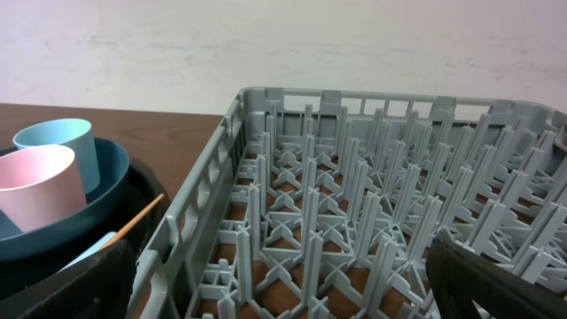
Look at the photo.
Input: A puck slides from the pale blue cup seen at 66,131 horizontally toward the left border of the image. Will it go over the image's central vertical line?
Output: no
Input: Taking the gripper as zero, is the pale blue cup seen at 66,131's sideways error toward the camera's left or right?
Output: left
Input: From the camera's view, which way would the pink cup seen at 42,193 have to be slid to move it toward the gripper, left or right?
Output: right
